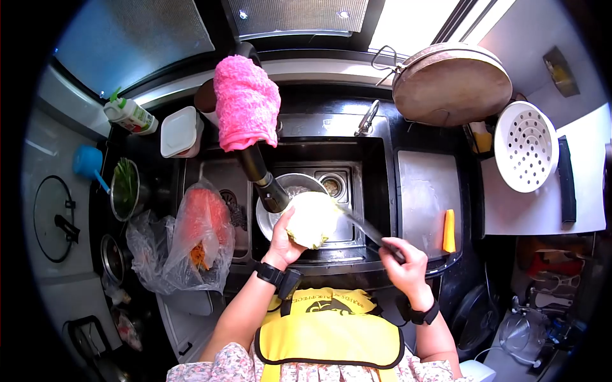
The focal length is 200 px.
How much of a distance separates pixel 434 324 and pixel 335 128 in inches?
21.64

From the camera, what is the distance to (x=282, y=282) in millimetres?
362

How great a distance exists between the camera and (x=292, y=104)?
0.537m

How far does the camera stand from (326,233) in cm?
43.3

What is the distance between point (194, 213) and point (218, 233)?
0.084 meters

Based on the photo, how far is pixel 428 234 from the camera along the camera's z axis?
50.4 centimetres

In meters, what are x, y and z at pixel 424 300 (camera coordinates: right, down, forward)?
(0.195, 0.213, 0.289)

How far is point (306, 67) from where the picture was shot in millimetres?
467

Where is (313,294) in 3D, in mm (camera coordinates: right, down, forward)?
(-18, 244, 406)

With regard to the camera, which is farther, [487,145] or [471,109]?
[487,145]

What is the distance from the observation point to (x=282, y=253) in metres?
0.389

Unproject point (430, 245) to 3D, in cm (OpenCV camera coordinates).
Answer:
(32.3, 17.0, 49.8)

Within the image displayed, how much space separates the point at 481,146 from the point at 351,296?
628 mm

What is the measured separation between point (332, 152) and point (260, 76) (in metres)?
0.666

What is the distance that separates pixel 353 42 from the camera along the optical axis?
0.436m

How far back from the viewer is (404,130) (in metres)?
0.551

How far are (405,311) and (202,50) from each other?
788 mm

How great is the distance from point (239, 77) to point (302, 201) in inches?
12.87

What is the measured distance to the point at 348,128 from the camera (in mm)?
537
